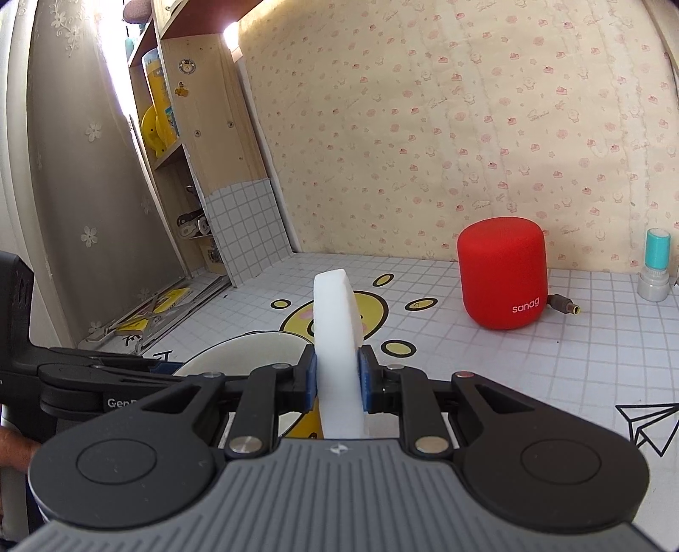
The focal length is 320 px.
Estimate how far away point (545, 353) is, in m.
0.202
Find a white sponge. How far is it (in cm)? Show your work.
Position in the image: (338, 328)
Edges: (316, 355), (357, 353)
Apparent size = sqrt((357 - 316)^2 + (355 - 353)^2) = 41 px
Real size ≈ 1.7 cm
Depth = focal length * real size / apparent size = 320 * 1.7 / 41 = 13.3 cm
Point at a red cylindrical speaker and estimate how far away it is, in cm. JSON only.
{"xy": [500, 254], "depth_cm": 21.3}
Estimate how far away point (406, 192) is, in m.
0.390
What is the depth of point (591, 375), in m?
0.163
